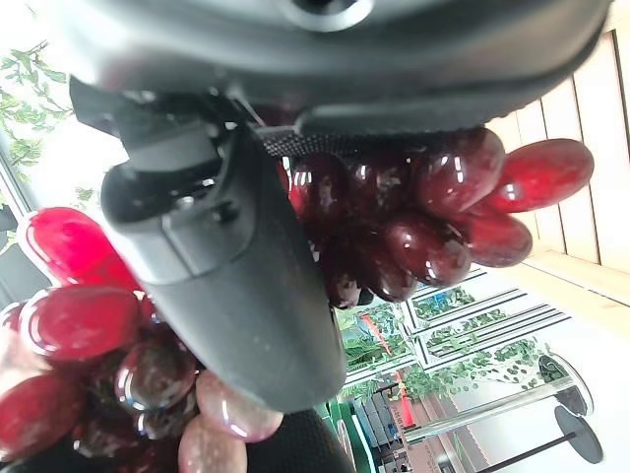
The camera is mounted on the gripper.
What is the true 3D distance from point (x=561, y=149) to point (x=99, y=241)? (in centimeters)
~15.9 centimeters.
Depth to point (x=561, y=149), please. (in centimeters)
~9.8 centimeters.
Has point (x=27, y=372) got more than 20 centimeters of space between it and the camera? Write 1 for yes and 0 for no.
0
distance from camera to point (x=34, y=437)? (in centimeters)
~9.5 centimeters.
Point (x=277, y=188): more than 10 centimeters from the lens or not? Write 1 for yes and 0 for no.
0
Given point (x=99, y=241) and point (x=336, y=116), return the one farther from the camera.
Point (x=99, y=241).
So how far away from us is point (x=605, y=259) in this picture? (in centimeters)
~44.0 centimeters.
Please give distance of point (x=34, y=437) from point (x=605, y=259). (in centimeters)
~63.2 centimeters.
